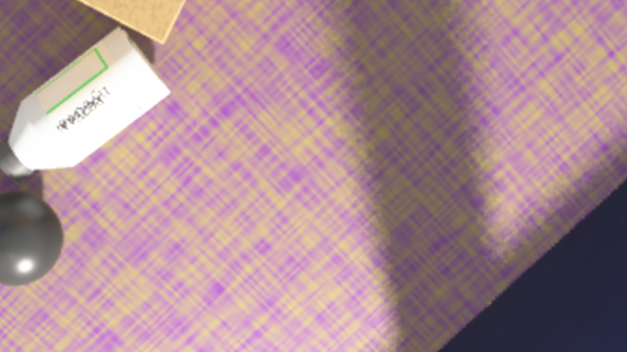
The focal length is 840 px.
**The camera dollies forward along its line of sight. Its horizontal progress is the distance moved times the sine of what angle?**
approximately 15 deg

